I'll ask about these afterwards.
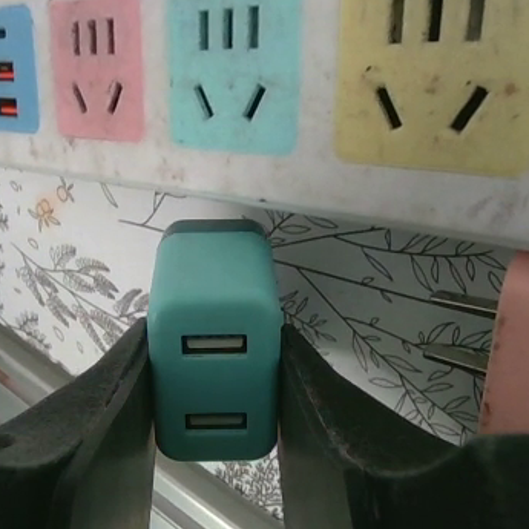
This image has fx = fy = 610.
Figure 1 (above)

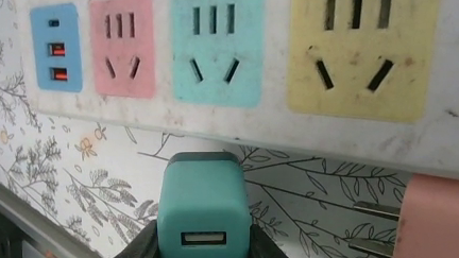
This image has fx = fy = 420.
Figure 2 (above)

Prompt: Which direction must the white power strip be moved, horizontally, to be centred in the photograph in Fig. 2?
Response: left

